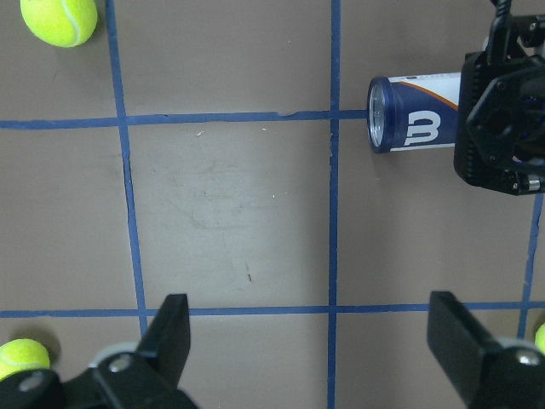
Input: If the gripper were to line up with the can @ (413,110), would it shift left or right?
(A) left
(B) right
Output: (B) right
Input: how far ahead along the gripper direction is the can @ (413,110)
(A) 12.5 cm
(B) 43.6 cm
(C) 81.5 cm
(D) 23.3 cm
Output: (D) 23.3 cm
